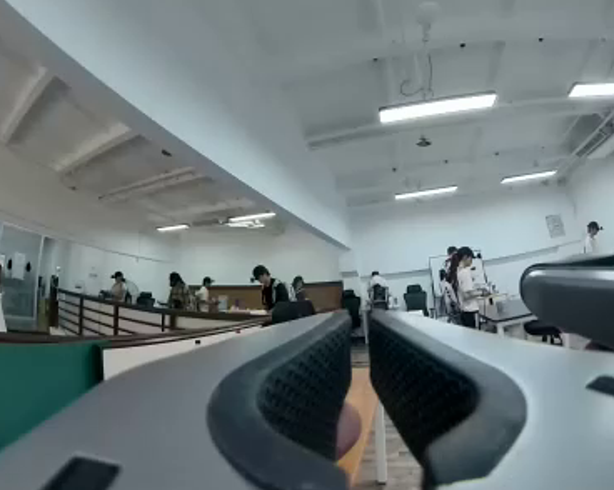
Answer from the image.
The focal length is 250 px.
- camera depth of the point at (262, 369): 0.07 meters
- the point at (504, 114) or the point at (436, 37) nearer camera: the point at (436, 37)
- less depth (the point at (252, 47) vs the point at (529, 157)): the point at (252, 47)
- camera-to-point at (312, 290) distance: 5.78 meters
- the point at (311, 215) z-depth: 3.56 meters
